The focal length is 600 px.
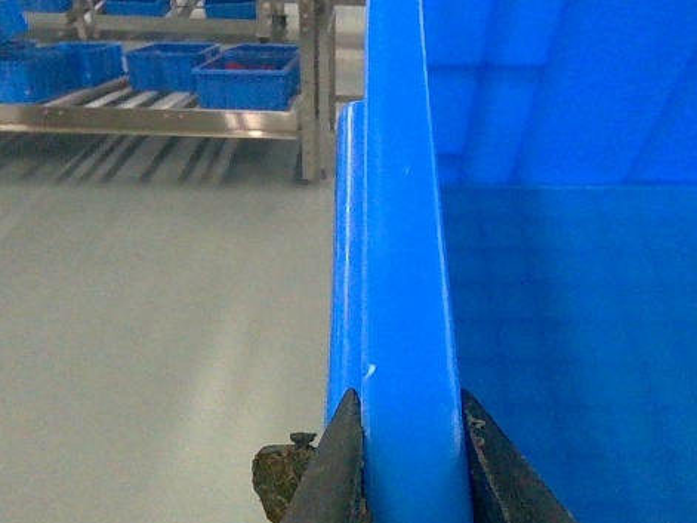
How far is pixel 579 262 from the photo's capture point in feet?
0.969

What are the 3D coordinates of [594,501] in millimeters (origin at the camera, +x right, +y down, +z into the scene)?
(96, 94, 232)

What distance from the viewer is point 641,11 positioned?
0.237 meters

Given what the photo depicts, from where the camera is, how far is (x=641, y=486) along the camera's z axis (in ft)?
0.776

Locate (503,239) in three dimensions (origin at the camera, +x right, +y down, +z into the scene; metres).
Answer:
(0.078, -0.011, 0.304)

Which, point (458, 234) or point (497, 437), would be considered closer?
point (497, 437)

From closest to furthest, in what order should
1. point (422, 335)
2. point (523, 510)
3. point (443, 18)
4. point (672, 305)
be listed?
point (523, 510), point (422, 335), point (443, 18), point (672, 305)

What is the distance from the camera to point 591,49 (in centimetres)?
25.6

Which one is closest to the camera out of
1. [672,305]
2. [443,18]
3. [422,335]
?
[422,335]

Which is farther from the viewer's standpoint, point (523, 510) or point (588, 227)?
point (588, 227)

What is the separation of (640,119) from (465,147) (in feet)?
0.282

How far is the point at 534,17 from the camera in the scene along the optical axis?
0.241 meters

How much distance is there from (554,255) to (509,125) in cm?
6.8

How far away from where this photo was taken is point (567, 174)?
0.316 m

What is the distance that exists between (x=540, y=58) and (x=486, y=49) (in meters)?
0.025

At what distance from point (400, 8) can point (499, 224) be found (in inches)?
6.76

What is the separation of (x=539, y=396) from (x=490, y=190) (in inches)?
4.43

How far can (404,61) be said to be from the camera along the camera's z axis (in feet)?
0.468

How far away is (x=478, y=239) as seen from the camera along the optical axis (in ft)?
0.999

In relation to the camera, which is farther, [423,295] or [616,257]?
[616,257]

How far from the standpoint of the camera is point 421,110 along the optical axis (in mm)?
131

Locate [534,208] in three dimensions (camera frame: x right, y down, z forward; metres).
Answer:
(0.097, -0.028, 0.312)
